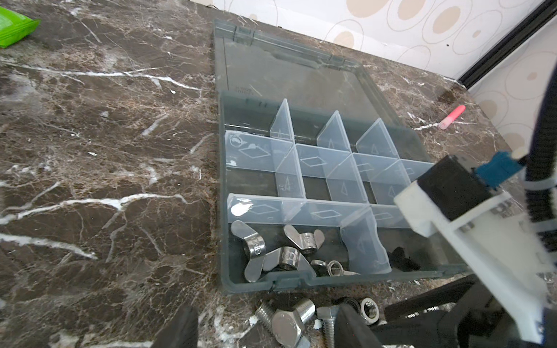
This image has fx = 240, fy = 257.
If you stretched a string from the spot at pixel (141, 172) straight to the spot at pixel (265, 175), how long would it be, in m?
0.134 m
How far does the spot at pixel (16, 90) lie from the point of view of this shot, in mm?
234 mm
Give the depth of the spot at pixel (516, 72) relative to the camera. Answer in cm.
67.1 cm
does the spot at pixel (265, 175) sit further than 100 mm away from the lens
yes
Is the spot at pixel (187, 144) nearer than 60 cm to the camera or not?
yes
